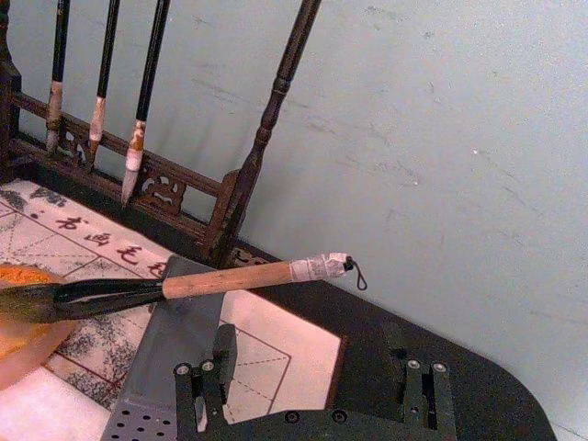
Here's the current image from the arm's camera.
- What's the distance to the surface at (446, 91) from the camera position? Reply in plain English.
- Approximately 345 mm.
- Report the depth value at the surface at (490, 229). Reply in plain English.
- Roughly 379 mm from the viewpoint.
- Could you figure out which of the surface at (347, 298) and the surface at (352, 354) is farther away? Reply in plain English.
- The surface at (347, 298) is more distant.
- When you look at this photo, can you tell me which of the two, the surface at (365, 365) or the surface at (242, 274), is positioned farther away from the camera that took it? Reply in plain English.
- The surface at (365, 365) is further away.
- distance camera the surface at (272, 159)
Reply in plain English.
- About 420 mm.
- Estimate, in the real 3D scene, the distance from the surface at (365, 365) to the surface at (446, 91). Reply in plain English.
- Around 273 mm, point to point.
